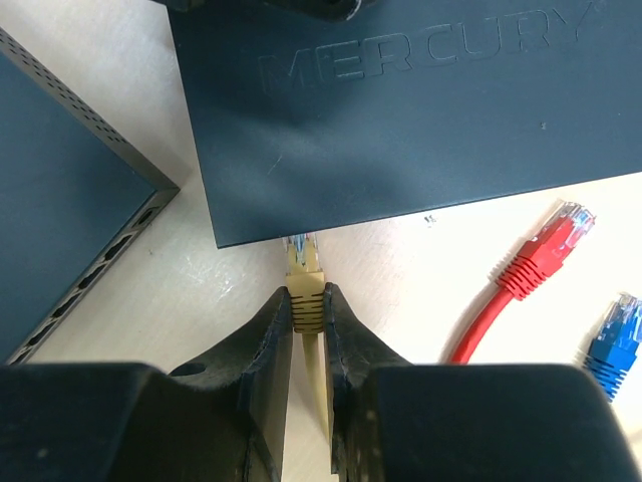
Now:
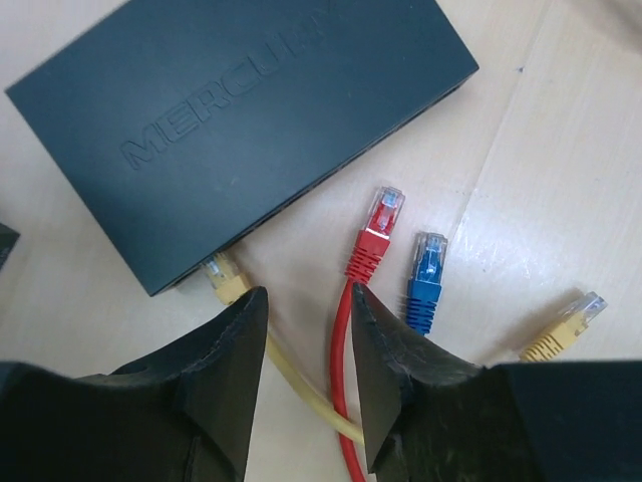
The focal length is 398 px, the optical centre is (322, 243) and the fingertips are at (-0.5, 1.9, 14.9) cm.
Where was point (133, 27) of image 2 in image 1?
out of view
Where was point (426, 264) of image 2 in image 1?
[628, 331]
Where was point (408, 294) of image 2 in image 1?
[592, 354]
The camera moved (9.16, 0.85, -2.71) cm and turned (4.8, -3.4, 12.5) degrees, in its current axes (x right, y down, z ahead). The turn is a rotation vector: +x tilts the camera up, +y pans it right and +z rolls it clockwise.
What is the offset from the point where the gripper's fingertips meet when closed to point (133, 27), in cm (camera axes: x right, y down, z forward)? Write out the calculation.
Match in image 1: out of view, so can't triangulate
Estimated depth: about 15.4 cm
Right of the camera: about -7.4 cm
Down from the camera: about -8.5 cm
Offset = (right, down, depth) - fingertips = (-7.4, -8.5, 15.4) - (-0.5, 1.9, 14.9) = (-6.9, -10.4, 0.5) cm
Would the fingertips close on that exact spot? no
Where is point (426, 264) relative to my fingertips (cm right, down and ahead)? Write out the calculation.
Match in image 1: (628, 331)
Lens distortion: small
Corrected for the turn = (628, 331) rotated by (-4.8, 3.4, -12.5) degrees = (689, 296)
Disparity in x = 689 - 426 = 263 px
Pixels from centre = 689 - 322 = 367 px
Depth = (focal length * move right - pixels from centre * move ahead) / disparity = (398 * 9.16 - 367 * (-2.71)) / 263 = (3645.68 - (-994.57)) / 263 = 4640.25 / 263 = 17.6 cm
Right of the camera = (x - centre x) * depth / focal length = (426 - 322) * 17.6 / 398 = 4.6 cm
Down from the camera = (y - centre y) * depth / focal length = (264 - 243) * 17.6 / 398 = 0.9 cm
Offset = (right, down, depth) - fingertips = (4.6, 0.9, 17.6) - (-0.5, 1.9, 14.9) = (5.1, -1.0, 2.7) cm
Would the fingertips close on that exact spot? no
